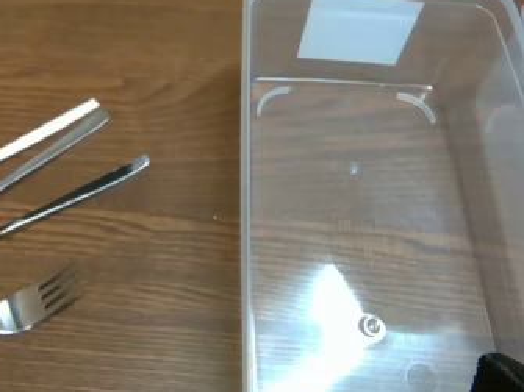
Would the gripper still be short of the metal handle at column 97, row 119 after advancing 8.4 inches in the direction it points?
Answer: yes
Question for the scene: gripper goes 4 inches ahead in its facing direction — is the metal fork at column 49, row 297 still beyond it?
Answer: yes
What is the lateral distance, with direction, from the gripper tips to the metal fork at column 49, row 297, in inches? Use a full sentence.
Answer: Compared with the fingertips, the metal fork at column 49, row 297 sits off to the side by 4.5 inches left.
Can you see if the metal handle at column 97, row 119 is left of the fingertips?
Answer: yes
